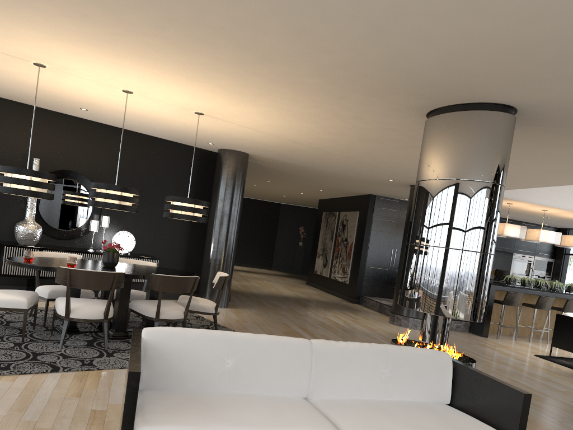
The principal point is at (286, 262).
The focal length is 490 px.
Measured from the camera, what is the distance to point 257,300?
10240 mm

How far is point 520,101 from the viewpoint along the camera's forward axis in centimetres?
401

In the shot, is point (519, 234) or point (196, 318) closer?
point (196, 318)

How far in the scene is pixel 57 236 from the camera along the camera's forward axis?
746 cm

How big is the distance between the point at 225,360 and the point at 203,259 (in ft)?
20.0

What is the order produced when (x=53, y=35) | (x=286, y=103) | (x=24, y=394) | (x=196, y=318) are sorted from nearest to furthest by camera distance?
1. (x=24, y=394)
2. (x=53, y=35)
3. (x=286, y=103)
4. (x=196, y=318)

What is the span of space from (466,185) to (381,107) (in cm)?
116

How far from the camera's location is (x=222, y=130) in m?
6.90

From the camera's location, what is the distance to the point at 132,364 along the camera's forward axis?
211cm

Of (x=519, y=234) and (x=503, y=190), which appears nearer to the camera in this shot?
(x=503, y=190)

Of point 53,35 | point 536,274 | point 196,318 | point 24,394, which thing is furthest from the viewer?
point 536,274

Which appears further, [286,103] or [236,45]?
[286,103]

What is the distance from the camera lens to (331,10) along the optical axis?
9.54 feet

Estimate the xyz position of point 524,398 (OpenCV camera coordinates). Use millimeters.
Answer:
(1242, 709, 2577)

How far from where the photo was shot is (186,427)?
211cm

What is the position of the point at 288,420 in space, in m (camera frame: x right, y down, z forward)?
(0.01, 0.76, 2.36)

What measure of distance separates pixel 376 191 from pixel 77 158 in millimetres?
6529

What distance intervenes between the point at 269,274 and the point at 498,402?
49.1ft

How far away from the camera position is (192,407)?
7.75ft

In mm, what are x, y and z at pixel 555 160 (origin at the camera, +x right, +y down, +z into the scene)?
(3193, -1208, 5854)

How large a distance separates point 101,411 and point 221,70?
2.93m

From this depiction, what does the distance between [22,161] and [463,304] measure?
627 centimetres

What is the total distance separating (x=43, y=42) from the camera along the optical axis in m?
4.23
